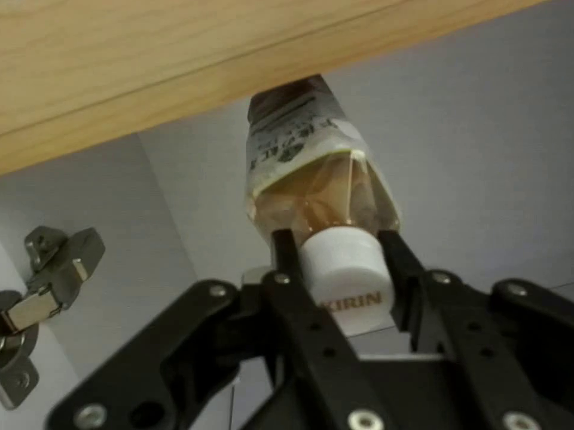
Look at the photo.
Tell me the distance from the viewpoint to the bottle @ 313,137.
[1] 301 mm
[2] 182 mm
[2] 182 mm
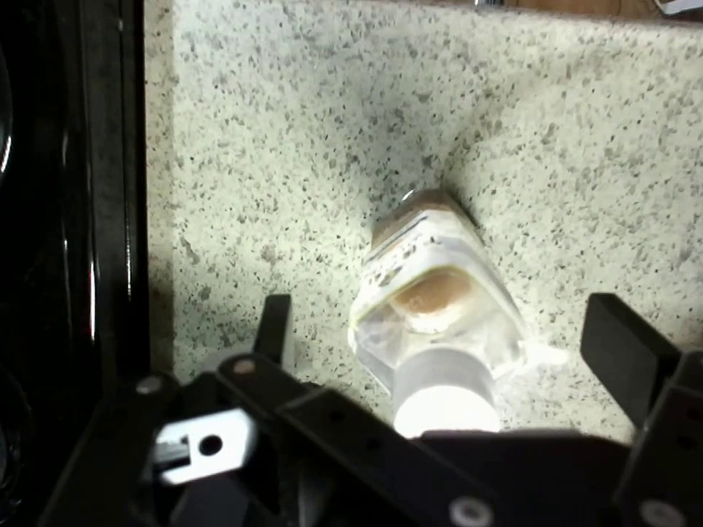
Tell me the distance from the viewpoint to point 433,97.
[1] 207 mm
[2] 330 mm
[2] 330 mm
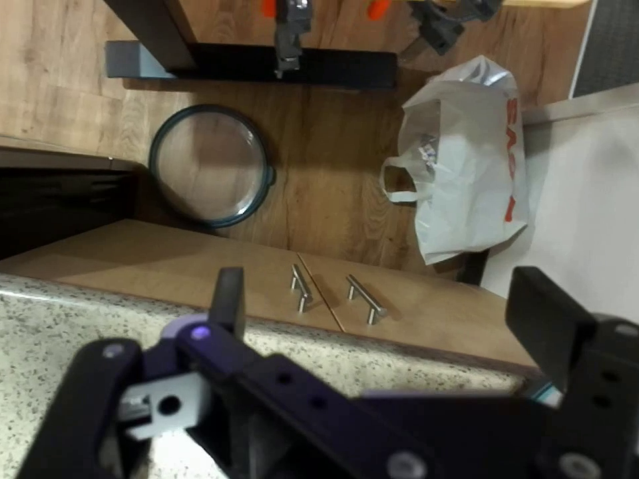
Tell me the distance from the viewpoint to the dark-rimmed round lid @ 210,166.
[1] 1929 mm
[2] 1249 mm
[2] 1249 mm
